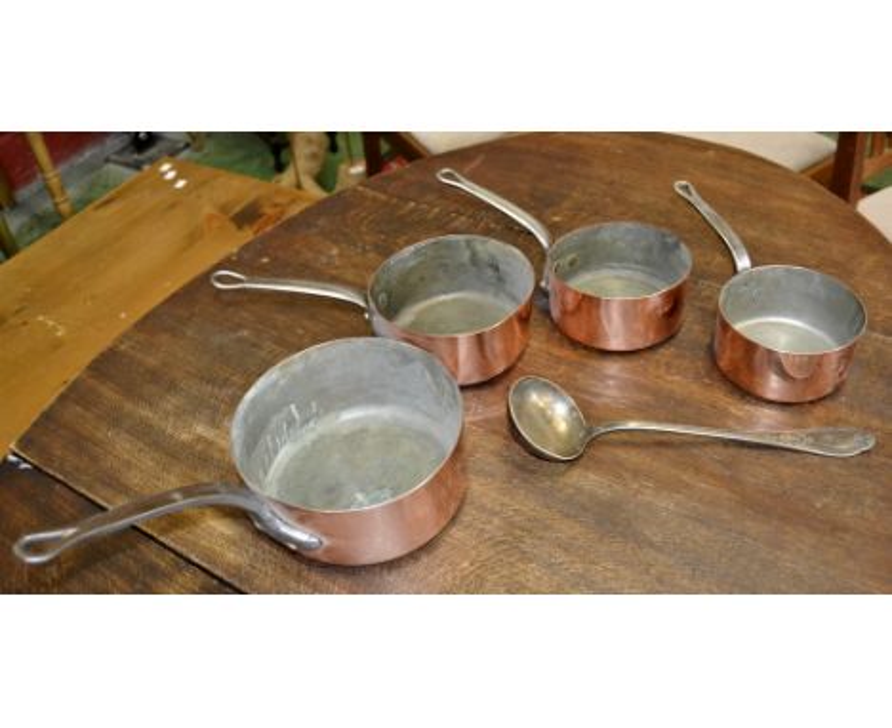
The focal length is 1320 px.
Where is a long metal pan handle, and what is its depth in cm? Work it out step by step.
Pixel: (155, 509)
Edge pixels: (14, 547), (315, 536)
Apparent size = √((315 − 14)² + (547 − 536)²) = 301 px
Real size ≈ 22.4 cm
Distance = focal length × real size / apparent size = 1320 × 22.4 / 301 = 98.2 cm
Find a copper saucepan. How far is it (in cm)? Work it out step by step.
Pixel: (326, 456)
Edge pixels: (18, 551), (460, 418)
Apparent size = √((460 − 18)² + (551 − 418)²) = 462 px
Real size ≈ 38.5 cm
Distance = focal length × real size / apparent size = 1320 × 38.5 / 462 = 110.0 cm
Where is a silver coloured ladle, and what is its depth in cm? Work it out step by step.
Pixel: (574, 431)
Edge pixels: (509, 412), (871, 446)
Apparent size = √((871 − 509)² + (446 − 412)²) = 364 px
Real size ≈ 30.5 cm
Distance = focal length × real size / apparent size = 1320 × 30.5 / 364 = 110.6 cm
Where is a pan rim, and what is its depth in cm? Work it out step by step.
Pixel: (366, 507)
Edge pixels: (237, 471), (458, 387)
Apparent size = √((458 − 237)² + (471 − 387)²) = 236 px
Real size ≈ 17.4 cm
Distance = focal length × real size / apparent size = 1320 × 17.4 / 236 = 97.3 cm
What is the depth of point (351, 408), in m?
1.16
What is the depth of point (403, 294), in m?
1.26
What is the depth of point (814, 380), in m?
1.09
